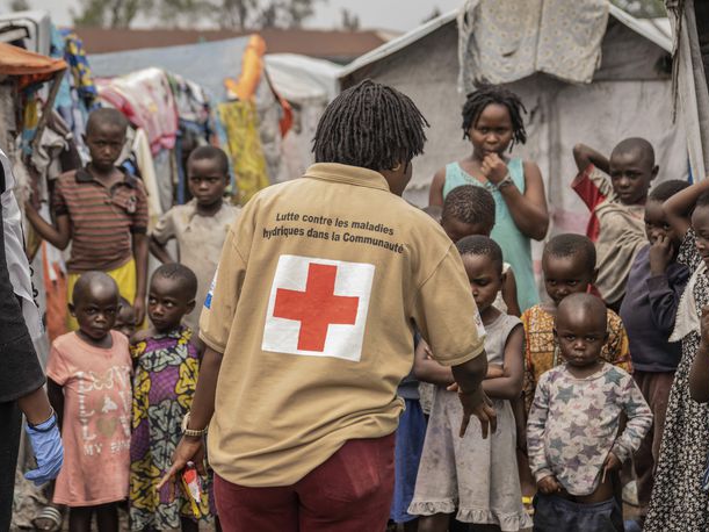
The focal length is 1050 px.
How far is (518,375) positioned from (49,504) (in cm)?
272

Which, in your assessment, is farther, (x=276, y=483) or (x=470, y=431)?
(x=470, y=431)

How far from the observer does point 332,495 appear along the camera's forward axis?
270 centimetres

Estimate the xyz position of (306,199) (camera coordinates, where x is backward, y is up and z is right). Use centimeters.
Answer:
(-278, 18, -13)

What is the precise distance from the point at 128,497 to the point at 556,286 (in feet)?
7.15

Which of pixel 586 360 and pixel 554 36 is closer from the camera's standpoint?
pixel 586 360

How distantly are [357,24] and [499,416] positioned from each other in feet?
111

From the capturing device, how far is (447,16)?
7.21m

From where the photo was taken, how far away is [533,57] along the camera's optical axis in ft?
23.3

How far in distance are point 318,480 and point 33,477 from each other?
0.85 metres

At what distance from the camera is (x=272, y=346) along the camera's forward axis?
8.97 ft

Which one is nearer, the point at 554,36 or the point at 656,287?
the point at 656,287

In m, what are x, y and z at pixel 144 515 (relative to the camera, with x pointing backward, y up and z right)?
(-4.79, -1.14, -0.96)

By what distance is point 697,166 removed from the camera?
15.4ft

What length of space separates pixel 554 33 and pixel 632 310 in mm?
2774

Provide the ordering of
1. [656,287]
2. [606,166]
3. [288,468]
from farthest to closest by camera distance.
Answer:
[606,166], [656,287], [288,468]

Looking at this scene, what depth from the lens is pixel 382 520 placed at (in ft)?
9.35

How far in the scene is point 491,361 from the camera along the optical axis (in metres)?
4.36

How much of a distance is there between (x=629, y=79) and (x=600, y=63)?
0.27 metres

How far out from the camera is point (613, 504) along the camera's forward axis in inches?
170

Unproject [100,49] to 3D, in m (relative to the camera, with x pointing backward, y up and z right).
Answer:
(-19.90, 4.11, -4.83)

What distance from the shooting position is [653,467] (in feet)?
16.6

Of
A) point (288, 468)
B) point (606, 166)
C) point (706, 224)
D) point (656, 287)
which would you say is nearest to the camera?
point (288, 468)
